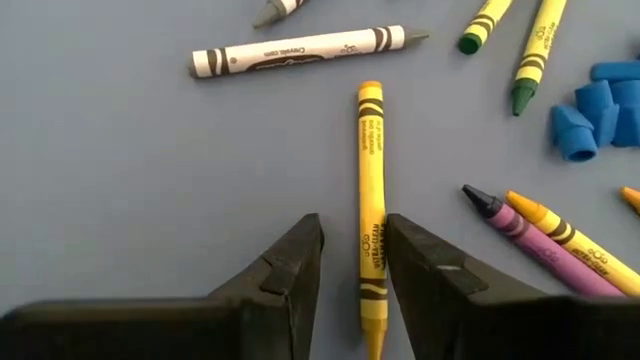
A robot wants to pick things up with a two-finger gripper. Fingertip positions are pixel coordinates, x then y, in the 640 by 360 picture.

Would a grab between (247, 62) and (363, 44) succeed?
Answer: No

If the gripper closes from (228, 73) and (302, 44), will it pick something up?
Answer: No

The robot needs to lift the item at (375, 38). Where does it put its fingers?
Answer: [[298, 2], [316, 108]]

